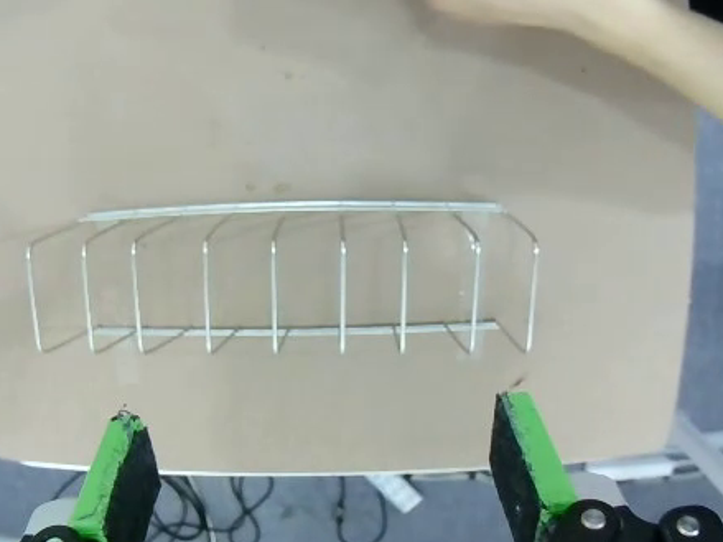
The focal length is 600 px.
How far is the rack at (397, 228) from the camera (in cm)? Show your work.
Real span ≈ 10.7 cm
Edge pixels: (281, 350), (282, 202)
Span in the image = √((282 − 281)² + (350 − 202)²) = 148 px
Distance = focal length × real span / span in the image = 600 × 10.7 / 148 = 43.4 cm
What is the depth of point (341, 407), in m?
0.44
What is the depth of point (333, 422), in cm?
44.4
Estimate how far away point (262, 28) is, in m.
0.39
